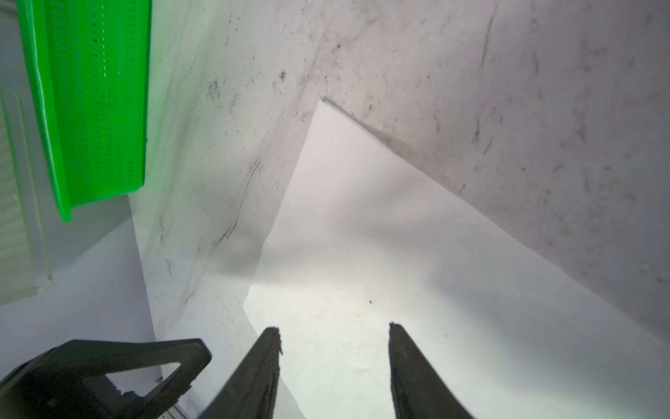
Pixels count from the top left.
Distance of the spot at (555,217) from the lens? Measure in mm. 84mm
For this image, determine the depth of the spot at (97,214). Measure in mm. 467mm
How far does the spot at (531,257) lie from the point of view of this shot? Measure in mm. 89mm
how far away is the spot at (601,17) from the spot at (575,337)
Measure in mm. 100mm
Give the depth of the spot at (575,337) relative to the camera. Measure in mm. 84mm
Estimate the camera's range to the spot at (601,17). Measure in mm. 73mm
